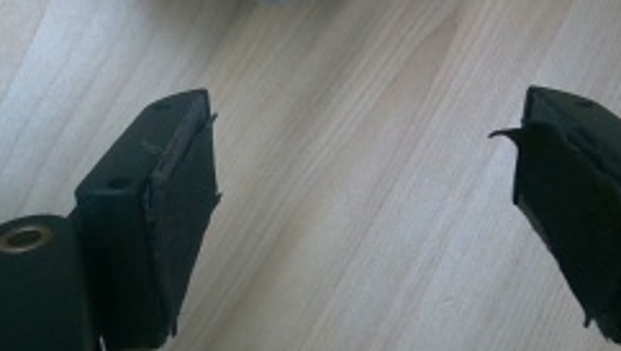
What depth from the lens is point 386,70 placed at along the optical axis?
205 millimetres

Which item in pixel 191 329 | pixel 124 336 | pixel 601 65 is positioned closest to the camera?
pixel 124 336

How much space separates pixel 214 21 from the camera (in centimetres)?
20.0

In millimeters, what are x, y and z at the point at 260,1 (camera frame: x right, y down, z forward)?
(-18, -65, 203)

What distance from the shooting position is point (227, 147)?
19.4 centimetres

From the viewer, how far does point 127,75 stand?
0.194m

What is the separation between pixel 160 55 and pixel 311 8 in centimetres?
5.7

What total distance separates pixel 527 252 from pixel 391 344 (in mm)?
60

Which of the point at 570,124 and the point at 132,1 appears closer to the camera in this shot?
the point at 570,124

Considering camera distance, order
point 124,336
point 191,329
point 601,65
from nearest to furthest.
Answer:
point 124,336 < point 191,329 < point 601,65

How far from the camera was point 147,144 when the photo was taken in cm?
9.0

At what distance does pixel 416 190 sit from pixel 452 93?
0.131 ft

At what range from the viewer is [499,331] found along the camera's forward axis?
197mm

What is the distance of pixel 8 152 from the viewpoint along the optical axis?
0.186 metres

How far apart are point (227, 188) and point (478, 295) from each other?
0.096 metres

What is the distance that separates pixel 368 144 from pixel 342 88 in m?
0.023

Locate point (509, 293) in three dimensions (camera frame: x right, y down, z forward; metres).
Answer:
(0.071, 0.042, 0.199)

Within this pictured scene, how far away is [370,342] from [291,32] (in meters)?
0.113

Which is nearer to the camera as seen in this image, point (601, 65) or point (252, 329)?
point (252, 329)

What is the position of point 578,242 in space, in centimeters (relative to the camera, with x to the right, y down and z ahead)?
(4.2, 1.0, 8.6)

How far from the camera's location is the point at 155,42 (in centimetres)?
19.6

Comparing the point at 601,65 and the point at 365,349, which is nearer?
the point at 365,349

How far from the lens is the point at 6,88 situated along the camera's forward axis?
7.42 inches
